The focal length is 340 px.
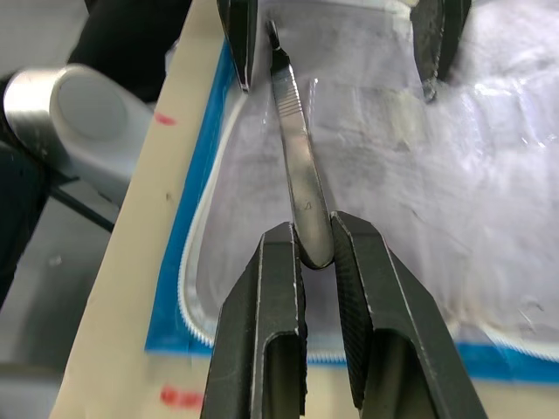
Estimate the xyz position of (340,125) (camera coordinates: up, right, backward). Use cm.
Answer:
(3.2, 2.4, -13.3)

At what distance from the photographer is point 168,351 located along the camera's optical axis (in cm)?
9.8

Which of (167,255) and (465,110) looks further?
(465,110)

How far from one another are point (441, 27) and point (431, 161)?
56 mm

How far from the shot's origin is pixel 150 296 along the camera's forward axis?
0.343 ft

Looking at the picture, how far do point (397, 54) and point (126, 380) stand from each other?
16.1cm

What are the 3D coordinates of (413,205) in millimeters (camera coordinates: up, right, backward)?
(1, 46, -116)

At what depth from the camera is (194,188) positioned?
0.122 metres

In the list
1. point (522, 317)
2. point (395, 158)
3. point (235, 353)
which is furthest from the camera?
point (395, 158)

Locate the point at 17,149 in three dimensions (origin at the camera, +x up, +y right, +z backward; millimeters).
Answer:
(44, -200, -260)

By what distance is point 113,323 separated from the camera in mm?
101

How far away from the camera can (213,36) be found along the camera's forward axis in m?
0.159

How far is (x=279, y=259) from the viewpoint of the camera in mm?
78

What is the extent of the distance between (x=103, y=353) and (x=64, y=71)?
0.257 metres

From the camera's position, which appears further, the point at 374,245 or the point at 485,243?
the point at 485,243

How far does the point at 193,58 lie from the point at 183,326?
11.4 centimetres

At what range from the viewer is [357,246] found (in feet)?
0.251

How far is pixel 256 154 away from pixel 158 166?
37 mm

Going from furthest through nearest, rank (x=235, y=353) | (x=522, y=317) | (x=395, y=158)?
1. (x=395, y=158)
2. (x=522, y=317)
3. (x=235, y=353)

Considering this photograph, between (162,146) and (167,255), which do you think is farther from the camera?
(162,146)

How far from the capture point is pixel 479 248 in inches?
4.29

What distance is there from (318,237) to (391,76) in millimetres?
84

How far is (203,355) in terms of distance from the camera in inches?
3.83
